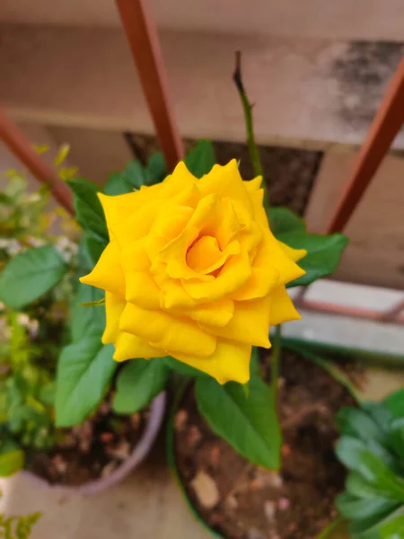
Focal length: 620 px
Q1. Depth to the yellow rose near x=194, y=271, please. (in cm) Answer in a sentence.
A1. In this image, the depth of the yellow rose near x=194, y=271 is roughly 28.9 centimetres.

Q2. Which is the more faraway one, the rose stem near x=257, y=172 or the small pebble near x=206, y=490? Answer in a sentence.
A2. For the rose stem near x=257, y=172 versus the small pebble near x=206, y=490, the deeper object is the small pebble.

Q3. Let's figure out how wide the small pebble near x=206, y=490 is. (in cm) Answer in a sentence.
A3. The real width of the small pebble near x=206, y=490 is roughly 2.0 centimetres.

Q4. How much jaw opening does the yellow rose near x=194, y=271 require in cm? Answer in a sentence.
A4. For the yellow rose near x=194, y=271, the width is 10.1 centimetres.

Q5. Say how far the rose stem near x=257, y=172 is from the yellow rose near x=194, y=271. (in cm) Answer in a sentence.
A5. The real-world distance between the rose stem near x=257, y=172 and the yellow rose near x=194, y=271 is approximately 11.0 centimetres.

